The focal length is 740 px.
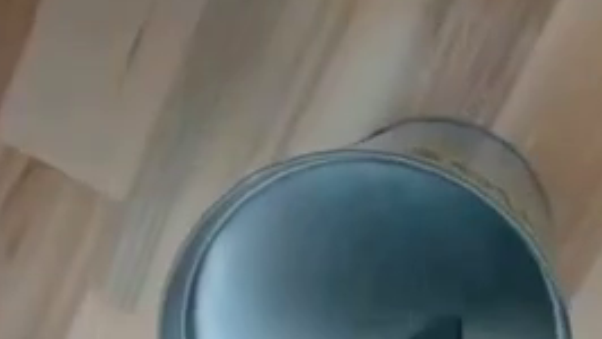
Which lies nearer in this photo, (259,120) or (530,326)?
(530,326)

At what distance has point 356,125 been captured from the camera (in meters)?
0.197

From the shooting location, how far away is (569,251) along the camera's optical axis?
0.607 ft

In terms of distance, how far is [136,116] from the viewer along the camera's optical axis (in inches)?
8.37

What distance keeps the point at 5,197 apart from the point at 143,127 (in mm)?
45

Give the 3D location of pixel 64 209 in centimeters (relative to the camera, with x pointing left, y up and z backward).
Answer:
(6.3, -1.1, -22.0)

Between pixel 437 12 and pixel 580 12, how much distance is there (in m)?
0.037

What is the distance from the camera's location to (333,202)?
115mm

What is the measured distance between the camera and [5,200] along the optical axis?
224 mm

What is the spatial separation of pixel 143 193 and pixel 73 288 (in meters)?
0.035

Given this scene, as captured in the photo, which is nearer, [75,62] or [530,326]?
[530,326]

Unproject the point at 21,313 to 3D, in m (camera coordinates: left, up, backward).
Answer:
(0.077, -0.041, -0.227)

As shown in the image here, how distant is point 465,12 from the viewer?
0.615 ft

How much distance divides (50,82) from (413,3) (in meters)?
0.100

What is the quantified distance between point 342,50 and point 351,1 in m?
0.013

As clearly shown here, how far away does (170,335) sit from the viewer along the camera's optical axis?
0.402 ft

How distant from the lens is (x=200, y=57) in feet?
0.678

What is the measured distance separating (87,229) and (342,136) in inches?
3.00

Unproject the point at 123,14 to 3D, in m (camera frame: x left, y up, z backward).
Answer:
(0.045, 0.040, -0.211)

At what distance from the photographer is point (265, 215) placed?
11.8cm
